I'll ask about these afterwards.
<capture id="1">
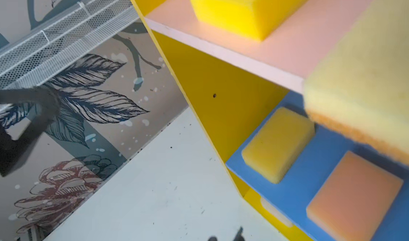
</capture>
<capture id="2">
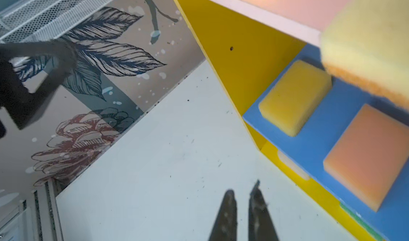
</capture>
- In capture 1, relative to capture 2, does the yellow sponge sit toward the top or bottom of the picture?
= bottom
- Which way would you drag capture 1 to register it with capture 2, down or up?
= up
